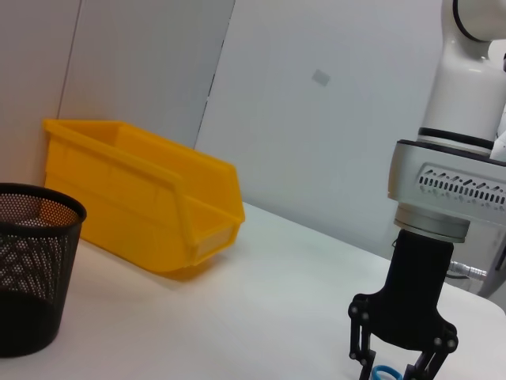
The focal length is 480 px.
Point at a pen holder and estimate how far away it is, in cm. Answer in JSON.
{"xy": [32, 277], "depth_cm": 33.8}
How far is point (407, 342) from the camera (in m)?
0.384
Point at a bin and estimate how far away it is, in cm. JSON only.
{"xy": [141, 198], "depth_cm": 51.1}
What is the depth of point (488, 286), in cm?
201.4
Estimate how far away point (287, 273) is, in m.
0.643
